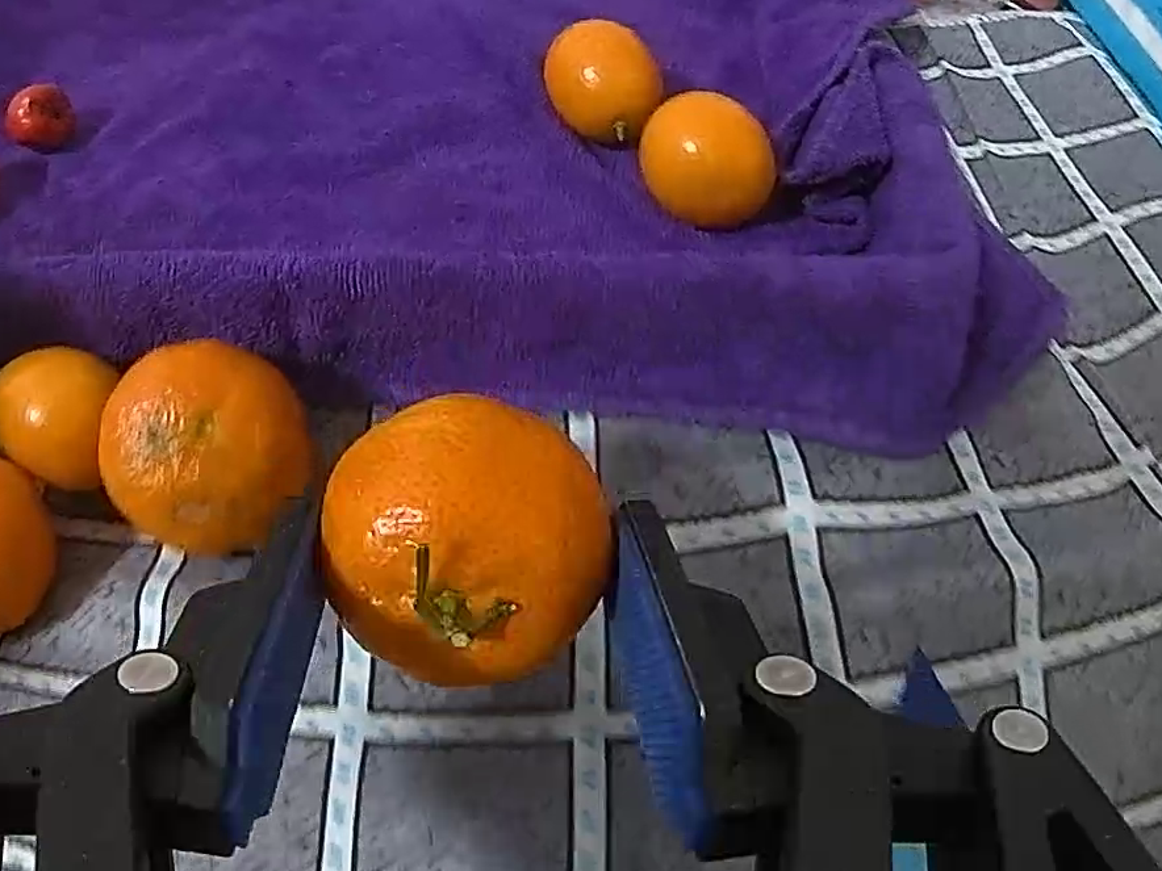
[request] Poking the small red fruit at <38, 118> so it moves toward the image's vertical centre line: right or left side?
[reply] left
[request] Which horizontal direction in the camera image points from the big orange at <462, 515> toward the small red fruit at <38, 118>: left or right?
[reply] left
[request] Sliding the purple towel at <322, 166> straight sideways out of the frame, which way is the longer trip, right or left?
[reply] right
